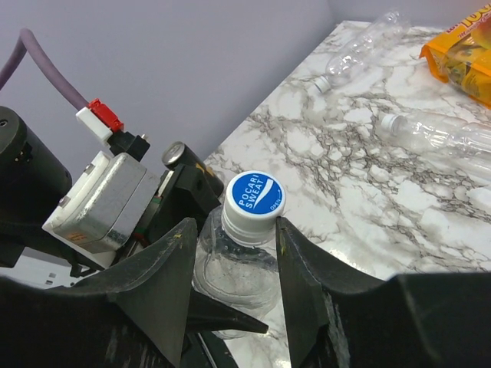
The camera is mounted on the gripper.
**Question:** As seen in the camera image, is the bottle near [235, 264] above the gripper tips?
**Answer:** No.

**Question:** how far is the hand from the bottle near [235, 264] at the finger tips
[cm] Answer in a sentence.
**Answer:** Right now, the bottle near [235, 264] is 3.8 cm from the gripper tips.

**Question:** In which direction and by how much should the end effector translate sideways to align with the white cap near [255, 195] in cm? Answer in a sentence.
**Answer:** Compared with the fingertips, the white cap near [255, 195] sits off to the side by 1.0 cm to the right.

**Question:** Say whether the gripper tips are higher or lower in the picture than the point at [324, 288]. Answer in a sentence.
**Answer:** In the picture, the gripper tips appear higher than the point at [324, 288].

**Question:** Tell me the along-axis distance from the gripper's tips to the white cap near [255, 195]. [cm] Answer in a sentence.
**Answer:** The fingertips would come level with the white cap near [255, 195] after a forward move of 0.8 cm.

